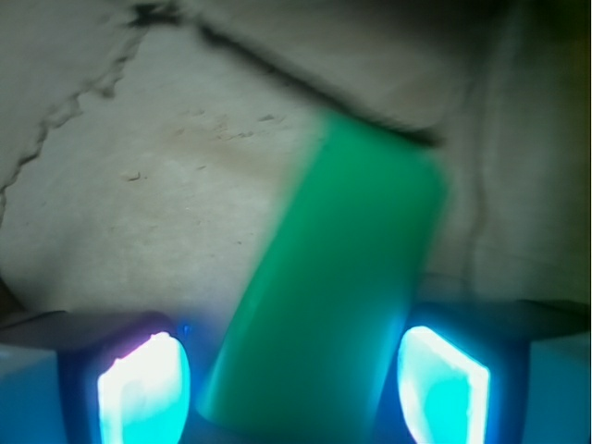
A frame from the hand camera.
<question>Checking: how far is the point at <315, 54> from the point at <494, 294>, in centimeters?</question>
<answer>7.7 cm</answer>
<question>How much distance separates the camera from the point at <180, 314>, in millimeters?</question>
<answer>67 mm</answer>
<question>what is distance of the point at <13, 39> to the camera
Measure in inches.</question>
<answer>2.9 in</answer>
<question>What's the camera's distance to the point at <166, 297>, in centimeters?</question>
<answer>6.7 cm</answer>
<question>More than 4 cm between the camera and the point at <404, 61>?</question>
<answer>Yes</answer>
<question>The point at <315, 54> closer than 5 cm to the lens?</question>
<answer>No</answer>
